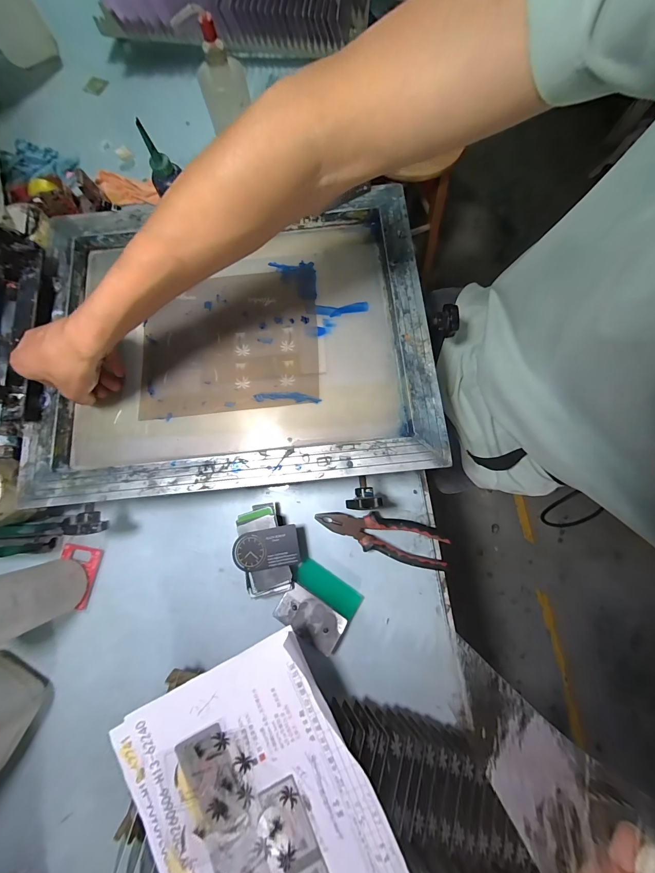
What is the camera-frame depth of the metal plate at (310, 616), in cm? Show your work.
Opposite edges: (281, 597), (340, 640)
Physical size across the line of sight ≈ 9.7 cm
Apparent size = √((340 − 281)² + (640 − 597)²) = 73 px
Focal length ≈ 310 px
Depth = focal length × physical size / apparent size = 310 × 9.7 / 73 = 41.2 cm
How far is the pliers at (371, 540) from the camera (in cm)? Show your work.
Opposite edges: (321, 513), (447, 544)
Physical size across the line of sight ≈ 18.6 cm
Apparent size = √((447 − 321)² + (544 − 513)²) = 130 px
Depth = focal length × physical size / apparent size = 310 × 18.6 / 130 = 44.4 cm
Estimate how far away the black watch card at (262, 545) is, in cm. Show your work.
Opposite edges: (231, 555), (299, 543)
Physical size across the line of sight ≈ 9.2 cm
Apparent size = √((299 − 231)² + (555 − 543)²) = 69 px
Depth = focal length × physical size / apparent size = 310 × 9.2 / 69 = 41.3 cm
